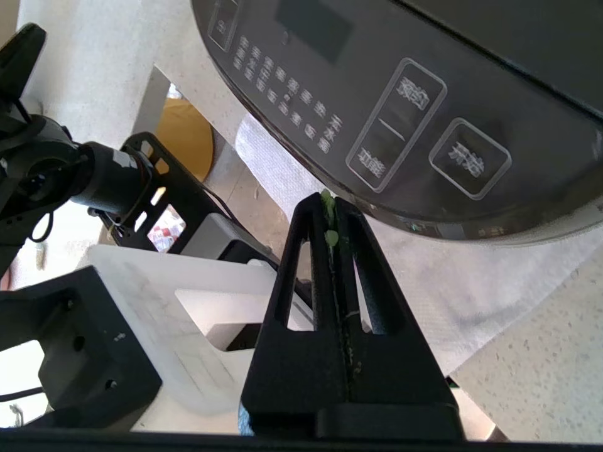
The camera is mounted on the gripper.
**Question:** So how far away from us is pixel (151, 145) in this picture? (Unit: cm)
**Answer:** about 57.0 centimeters

**Question:** So how far away from us is pixel (539, 383) in this picture? (Unit: cm)
**Answer:** about 30.6 centimeters

**Question:** What's the straight distance from the button panel seen at (426, 132) over to pixel (539, 383)? (Unit: cm)
**Answer:** about 26.1 centimeters

